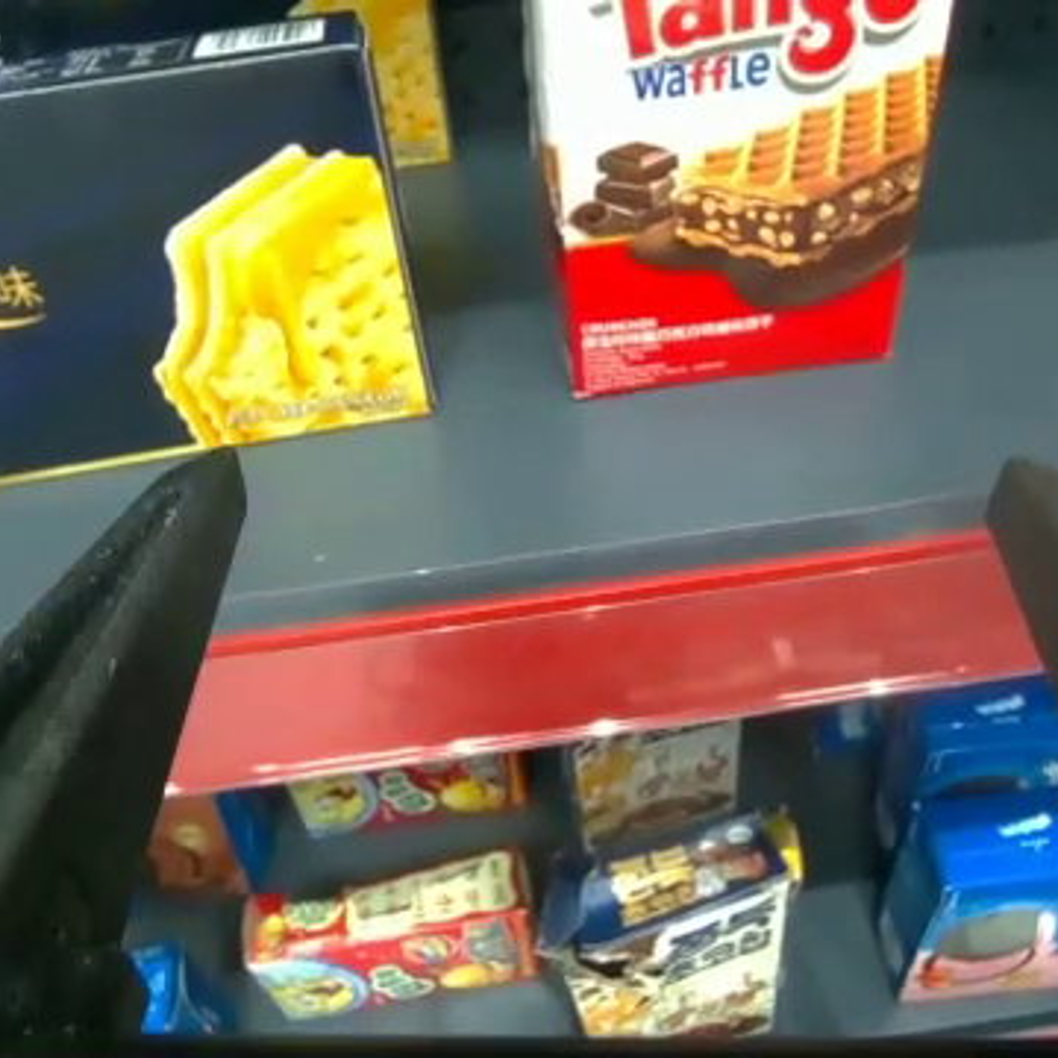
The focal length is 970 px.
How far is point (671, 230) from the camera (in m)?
0.253
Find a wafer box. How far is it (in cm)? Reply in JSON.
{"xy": [733, 177], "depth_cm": 24.5}
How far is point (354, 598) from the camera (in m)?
0.244
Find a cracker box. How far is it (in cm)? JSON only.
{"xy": [72, 280], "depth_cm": 24.4}
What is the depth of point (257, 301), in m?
0.254
